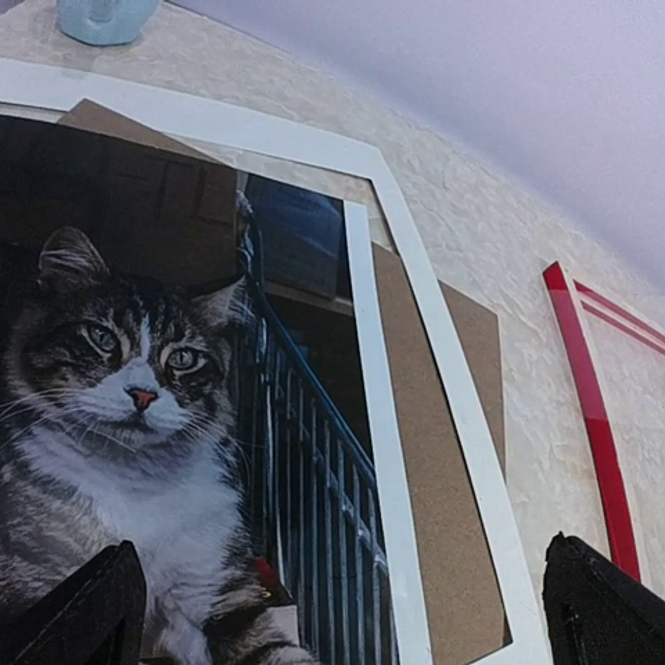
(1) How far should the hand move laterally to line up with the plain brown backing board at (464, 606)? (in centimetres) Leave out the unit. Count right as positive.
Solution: +5.9
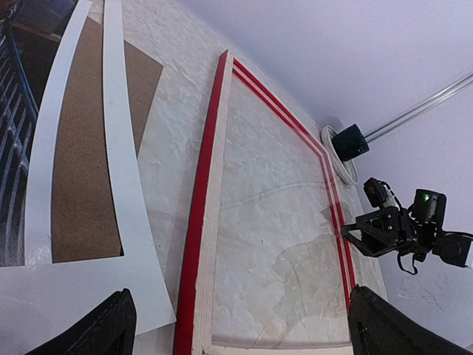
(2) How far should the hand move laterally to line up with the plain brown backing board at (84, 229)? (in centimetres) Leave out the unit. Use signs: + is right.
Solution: -9.3
